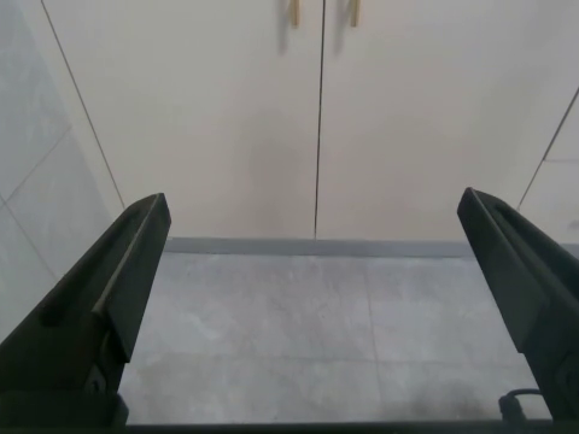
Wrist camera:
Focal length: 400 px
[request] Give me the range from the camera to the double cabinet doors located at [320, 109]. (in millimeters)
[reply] around 645 millimetres
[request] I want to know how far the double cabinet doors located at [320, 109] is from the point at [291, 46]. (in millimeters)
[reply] around 111 millimetres
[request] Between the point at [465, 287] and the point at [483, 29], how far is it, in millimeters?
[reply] around 570 millimetres
